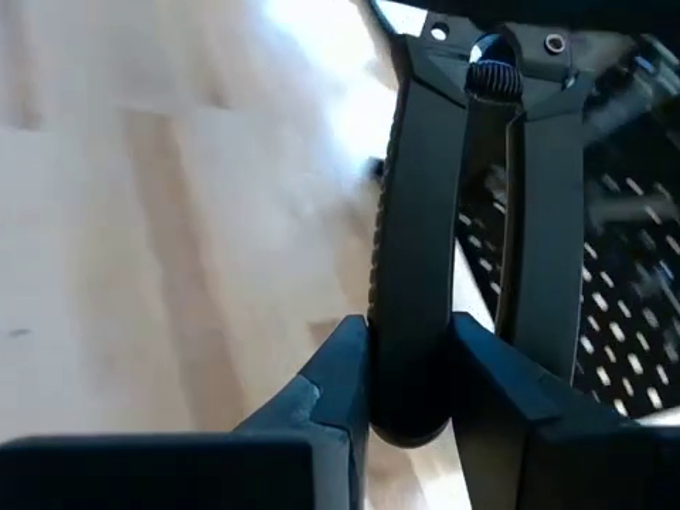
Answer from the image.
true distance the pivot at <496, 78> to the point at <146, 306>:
198mm
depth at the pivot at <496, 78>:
111mm
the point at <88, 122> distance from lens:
274mm
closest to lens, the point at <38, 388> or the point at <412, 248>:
The point at <412, 248>
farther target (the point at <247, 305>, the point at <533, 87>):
The point at <247, 305>
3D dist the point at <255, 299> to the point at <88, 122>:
141mm
